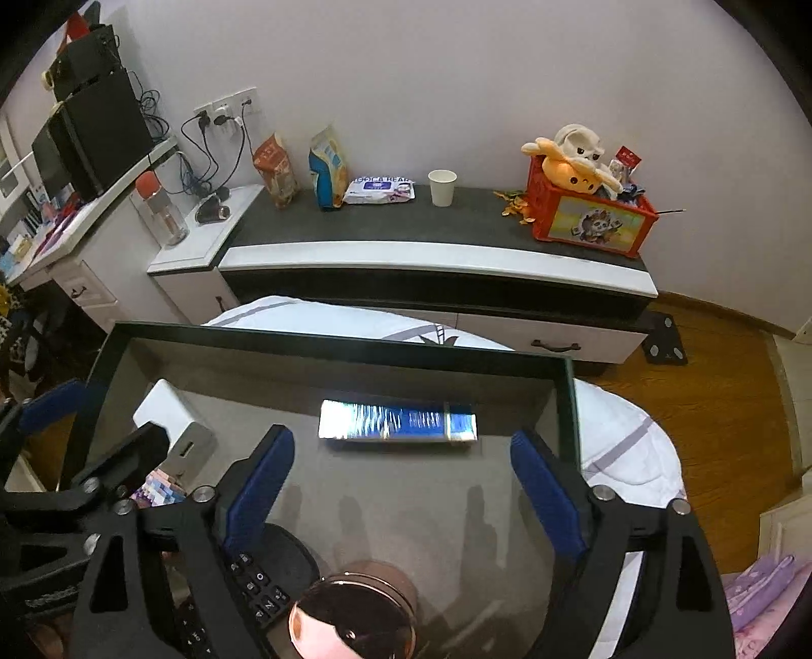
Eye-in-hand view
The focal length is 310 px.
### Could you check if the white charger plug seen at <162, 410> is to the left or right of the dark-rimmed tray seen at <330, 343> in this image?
Left

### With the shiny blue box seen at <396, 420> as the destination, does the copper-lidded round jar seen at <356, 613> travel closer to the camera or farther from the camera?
Farther

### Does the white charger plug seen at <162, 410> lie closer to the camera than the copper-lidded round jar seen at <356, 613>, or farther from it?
Farther

